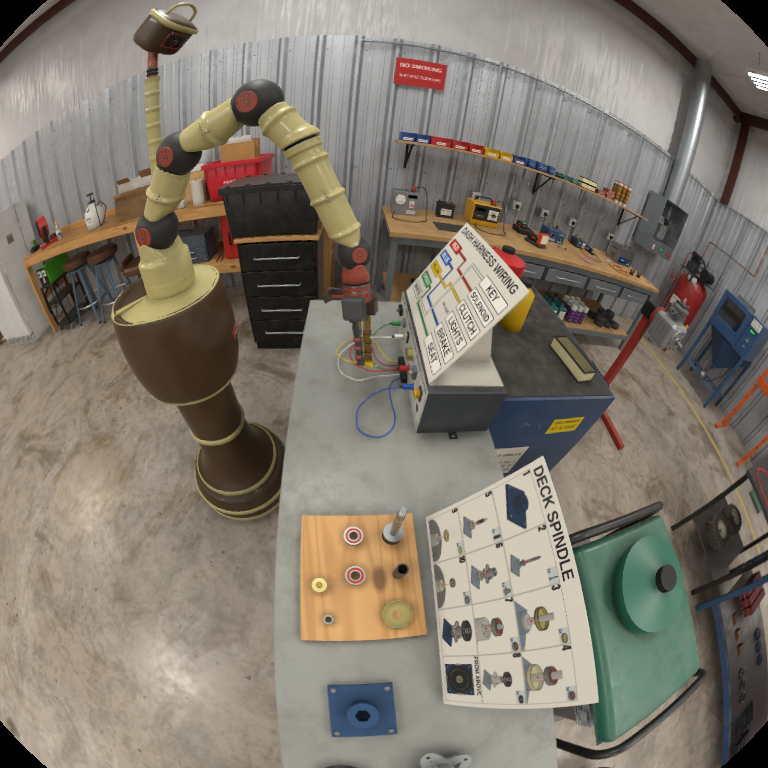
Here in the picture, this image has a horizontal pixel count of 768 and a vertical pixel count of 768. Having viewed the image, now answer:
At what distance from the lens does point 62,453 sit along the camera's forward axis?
52.41 inches

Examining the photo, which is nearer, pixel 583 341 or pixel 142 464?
pixel 142 464

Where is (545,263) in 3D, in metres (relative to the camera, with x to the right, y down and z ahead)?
(1.297, -0.967, 2.109)

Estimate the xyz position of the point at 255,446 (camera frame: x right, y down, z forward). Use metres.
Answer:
(-0.593, 0.288, 1.318)

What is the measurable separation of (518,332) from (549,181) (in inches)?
97.69

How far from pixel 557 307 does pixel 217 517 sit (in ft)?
10.169

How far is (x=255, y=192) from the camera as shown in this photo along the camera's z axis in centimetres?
140.2

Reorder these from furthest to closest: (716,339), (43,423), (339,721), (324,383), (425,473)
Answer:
(716,339) → (43,423) → (324,383) → (425,473) → (339,721)

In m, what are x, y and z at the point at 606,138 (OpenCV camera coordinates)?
(2.268, -2.502, 1.823)

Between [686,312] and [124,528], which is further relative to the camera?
[686,312]

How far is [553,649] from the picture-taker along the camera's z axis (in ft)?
0.915

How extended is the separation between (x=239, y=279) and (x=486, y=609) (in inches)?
131.66

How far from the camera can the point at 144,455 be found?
1500mm

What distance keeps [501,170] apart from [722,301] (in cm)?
315.4

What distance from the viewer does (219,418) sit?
1.033m

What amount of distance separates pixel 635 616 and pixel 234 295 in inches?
136.93

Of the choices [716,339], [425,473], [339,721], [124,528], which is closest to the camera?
[339,721]

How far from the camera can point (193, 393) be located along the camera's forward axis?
81.8 cm

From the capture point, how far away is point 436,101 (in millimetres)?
1774

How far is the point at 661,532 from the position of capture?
21.73 inches

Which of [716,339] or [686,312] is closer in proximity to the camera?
[686,312]

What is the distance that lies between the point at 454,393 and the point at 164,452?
5.887 feet

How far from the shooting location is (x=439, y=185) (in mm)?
2365
